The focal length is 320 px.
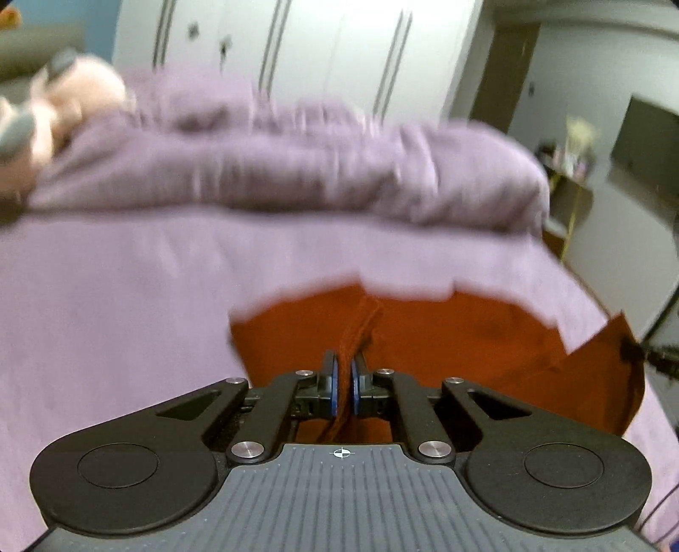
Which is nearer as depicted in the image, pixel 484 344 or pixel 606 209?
pixel 484 344

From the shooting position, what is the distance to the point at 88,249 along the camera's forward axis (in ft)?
1.252

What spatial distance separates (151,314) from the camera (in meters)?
0.324

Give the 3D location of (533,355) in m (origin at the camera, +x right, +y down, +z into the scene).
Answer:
(0.275, 0.108, 0.378)

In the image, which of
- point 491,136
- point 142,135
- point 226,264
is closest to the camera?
point 226,264

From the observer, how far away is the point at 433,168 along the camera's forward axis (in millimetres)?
677

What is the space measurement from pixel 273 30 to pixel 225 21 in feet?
1.117

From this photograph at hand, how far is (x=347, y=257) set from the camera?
1.691 feet

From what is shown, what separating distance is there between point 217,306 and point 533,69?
3.415 metres

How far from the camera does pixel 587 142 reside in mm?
1471

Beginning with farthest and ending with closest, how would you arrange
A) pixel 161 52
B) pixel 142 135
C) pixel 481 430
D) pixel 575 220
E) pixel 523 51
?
pixel 523 51 → pixel 575 220 → pixel 161 52 → pixel 142 135 → pixel 481 430

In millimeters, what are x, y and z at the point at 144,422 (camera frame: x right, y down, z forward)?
(-48, 36, 62)

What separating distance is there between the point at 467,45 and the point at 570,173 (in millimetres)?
1134

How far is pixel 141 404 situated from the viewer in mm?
230

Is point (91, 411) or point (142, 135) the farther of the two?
point (142, 135)

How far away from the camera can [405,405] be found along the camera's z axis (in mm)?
80

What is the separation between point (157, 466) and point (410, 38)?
7.696ft

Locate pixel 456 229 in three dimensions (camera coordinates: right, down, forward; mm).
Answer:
(278, -116, 710)

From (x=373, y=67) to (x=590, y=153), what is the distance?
1.681 m

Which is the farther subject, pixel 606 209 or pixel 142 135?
pixel 606 209

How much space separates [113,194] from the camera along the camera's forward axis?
0.462 metres

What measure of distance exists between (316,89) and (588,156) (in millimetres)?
2017

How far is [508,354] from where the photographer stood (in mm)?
375
